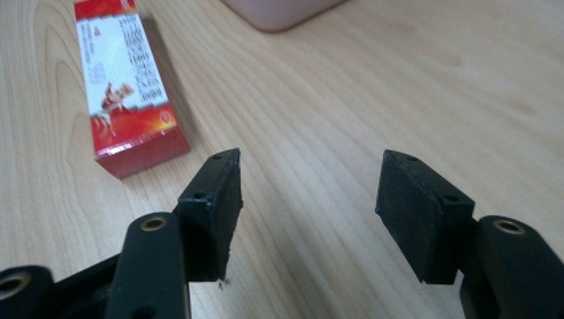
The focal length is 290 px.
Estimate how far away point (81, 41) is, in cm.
17.3
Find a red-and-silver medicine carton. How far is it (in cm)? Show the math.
Location: (140, 140)
Edge pixels: (87, 95), (156, 69)
Span in pixels = √((156 - 87)² + (95 - 69)²) = 74 px
Actual span ≈ 3.6 cm
Depth = focal length × actual span / span in pixels = 290 × 3.6 / 74 = 14.1 cm
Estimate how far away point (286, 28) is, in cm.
21.3
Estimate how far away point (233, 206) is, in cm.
9.0
